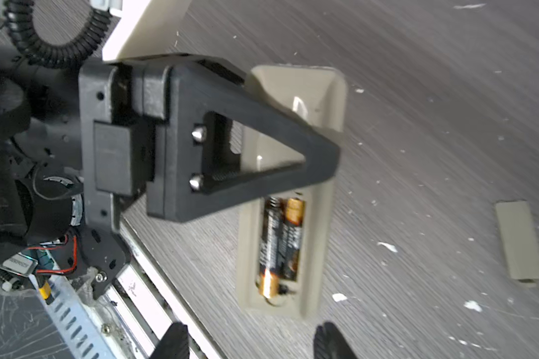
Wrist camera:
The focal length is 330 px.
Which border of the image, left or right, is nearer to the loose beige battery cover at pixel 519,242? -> Right
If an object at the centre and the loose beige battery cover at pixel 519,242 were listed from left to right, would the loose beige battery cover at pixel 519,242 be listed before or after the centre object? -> After
